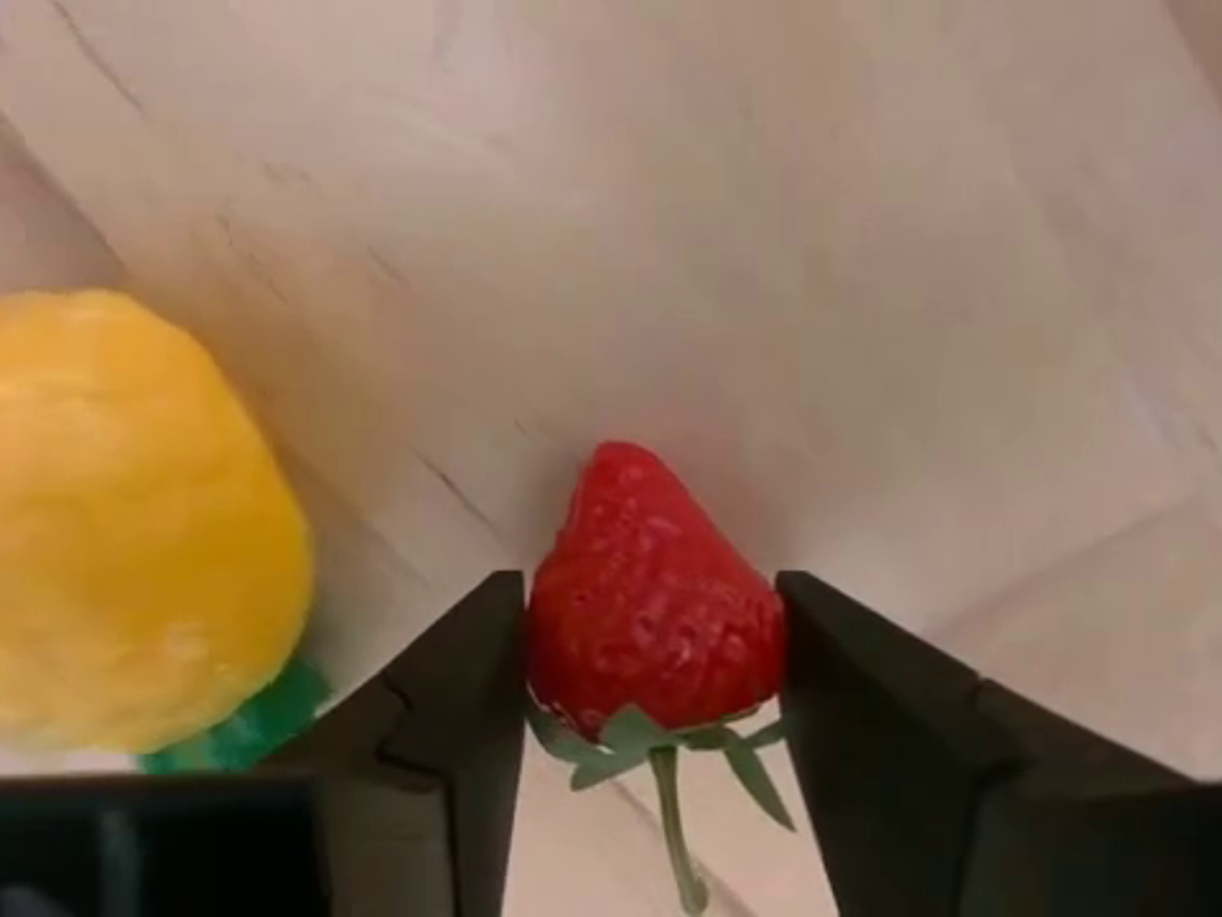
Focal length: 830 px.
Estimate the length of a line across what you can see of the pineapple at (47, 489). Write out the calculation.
True size ≈ 4.9 cm
Opposite edges: (47, 294), (47, 745)
Size in pixels = 745 − 294 = 451 px
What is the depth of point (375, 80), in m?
0.10
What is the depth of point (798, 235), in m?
0.10
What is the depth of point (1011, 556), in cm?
11.3
